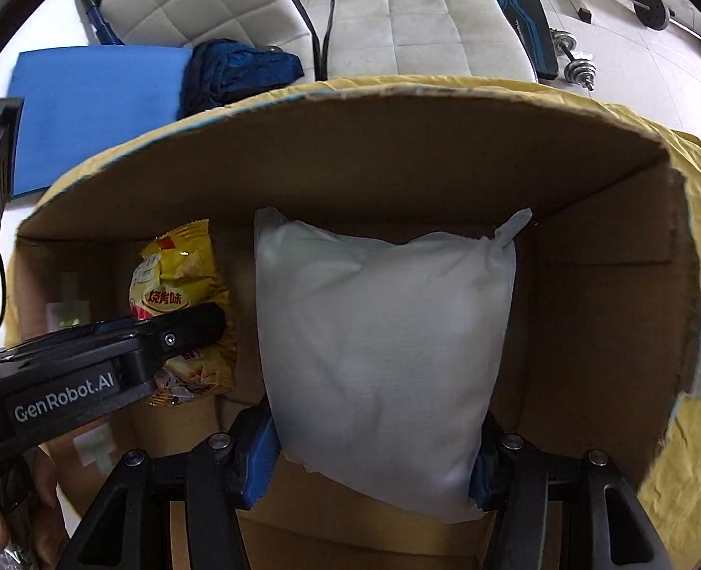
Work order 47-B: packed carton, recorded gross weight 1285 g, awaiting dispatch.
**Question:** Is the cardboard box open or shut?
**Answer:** The cardboard box is open at the top.

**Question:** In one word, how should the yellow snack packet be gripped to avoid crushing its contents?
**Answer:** Gently

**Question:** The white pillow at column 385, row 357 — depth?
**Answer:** 8.3cm

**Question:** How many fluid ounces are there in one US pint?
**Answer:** There are 16 US fluid ounces in one US pint.

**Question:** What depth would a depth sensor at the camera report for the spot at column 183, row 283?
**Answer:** 12.2cm

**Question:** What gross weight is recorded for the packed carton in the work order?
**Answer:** 1285 g

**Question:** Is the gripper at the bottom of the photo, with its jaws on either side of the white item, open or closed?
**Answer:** Open, around the white item

